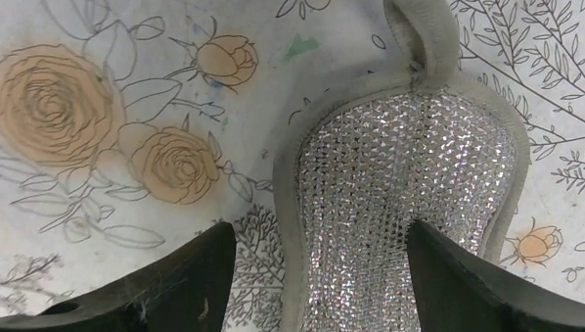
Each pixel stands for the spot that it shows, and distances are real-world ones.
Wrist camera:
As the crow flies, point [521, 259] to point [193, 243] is 13.0 cm.
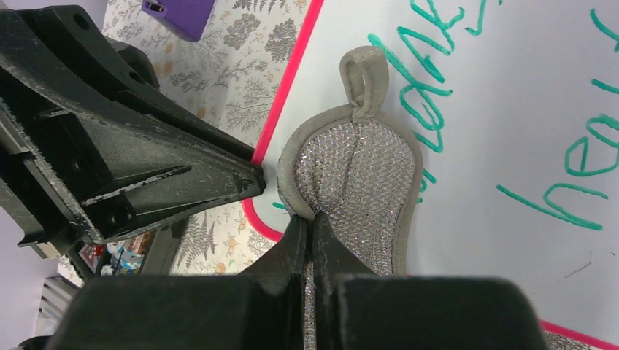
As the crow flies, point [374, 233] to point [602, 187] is 16.1 cm.
